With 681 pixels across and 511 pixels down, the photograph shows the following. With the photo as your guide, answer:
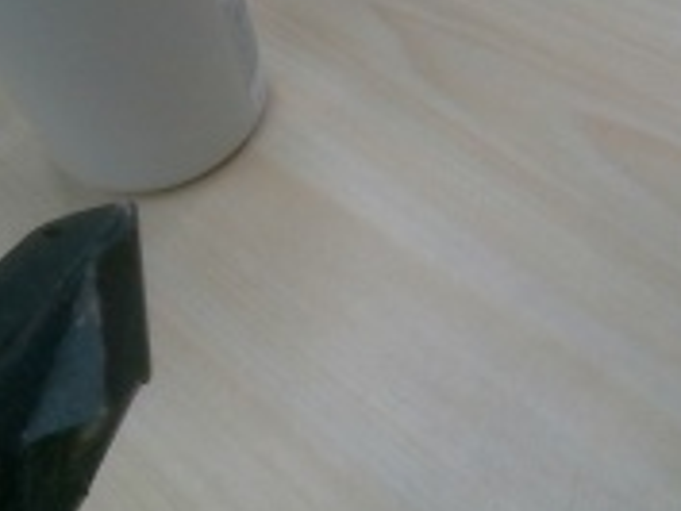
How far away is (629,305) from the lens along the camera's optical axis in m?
0.20

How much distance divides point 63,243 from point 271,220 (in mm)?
149

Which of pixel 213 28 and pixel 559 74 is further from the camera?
pixel 559 74

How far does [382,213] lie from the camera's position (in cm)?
23.0

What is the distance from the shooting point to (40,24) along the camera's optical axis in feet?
0.63

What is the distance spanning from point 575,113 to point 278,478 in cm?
13.1

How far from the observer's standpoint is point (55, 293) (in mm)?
78

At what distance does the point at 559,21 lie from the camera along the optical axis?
262mm

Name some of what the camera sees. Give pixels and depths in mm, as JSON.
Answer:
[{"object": "cup", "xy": [82, 1], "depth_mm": 188}]

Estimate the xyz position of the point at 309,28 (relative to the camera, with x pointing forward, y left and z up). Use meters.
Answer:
(0.280, 0.010, 0.077)

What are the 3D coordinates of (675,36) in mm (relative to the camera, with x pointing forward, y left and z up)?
(250, -104, 68)

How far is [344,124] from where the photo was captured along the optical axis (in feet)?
0.82

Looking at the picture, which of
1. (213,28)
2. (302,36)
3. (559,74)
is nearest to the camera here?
(213,28)

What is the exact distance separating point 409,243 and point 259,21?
0.367 ft

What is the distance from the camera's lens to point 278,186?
24.2 cm

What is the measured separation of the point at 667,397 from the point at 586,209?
2.17 inches

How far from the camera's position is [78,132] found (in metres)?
0.22

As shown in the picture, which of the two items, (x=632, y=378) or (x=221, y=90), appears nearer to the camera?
(x=632, y=378)
